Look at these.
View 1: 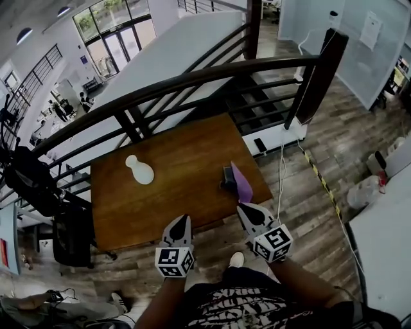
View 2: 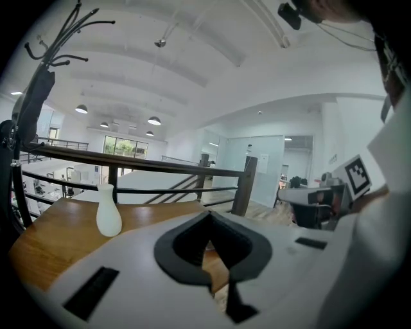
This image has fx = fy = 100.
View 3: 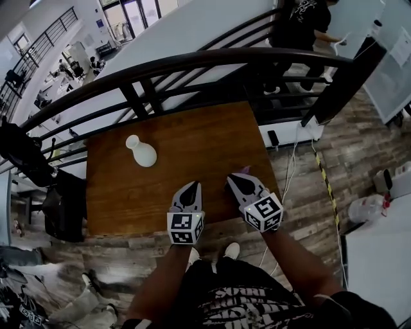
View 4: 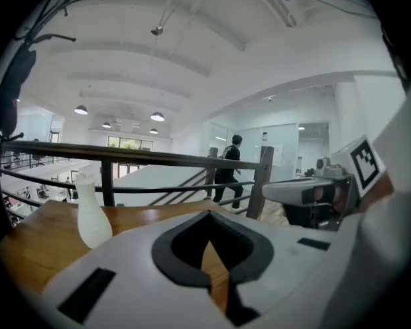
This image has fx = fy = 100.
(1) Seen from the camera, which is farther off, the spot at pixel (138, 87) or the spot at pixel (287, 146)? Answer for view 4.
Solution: spot at pixel (138, 87)
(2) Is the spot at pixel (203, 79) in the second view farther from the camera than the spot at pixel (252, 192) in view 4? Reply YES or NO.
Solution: YES
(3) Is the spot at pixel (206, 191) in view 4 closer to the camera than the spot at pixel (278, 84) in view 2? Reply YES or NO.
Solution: NO
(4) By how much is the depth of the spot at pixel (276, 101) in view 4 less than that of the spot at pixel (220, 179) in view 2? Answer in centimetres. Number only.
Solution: 195
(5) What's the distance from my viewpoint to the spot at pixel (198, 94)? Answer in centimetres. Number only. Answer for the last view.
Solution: 323
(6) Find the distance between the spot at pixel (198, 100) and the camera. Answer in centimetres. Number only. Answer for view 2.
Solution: 319
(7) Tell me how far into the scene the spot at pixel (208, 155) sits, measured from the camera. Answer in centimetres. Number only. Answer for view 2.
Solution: 272
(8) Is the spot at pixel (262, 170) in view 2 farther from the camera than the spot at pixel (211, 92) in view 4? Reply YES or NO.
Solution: YES
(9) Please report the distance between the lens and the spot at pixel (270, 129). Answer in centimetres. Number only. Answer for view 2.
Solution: 288
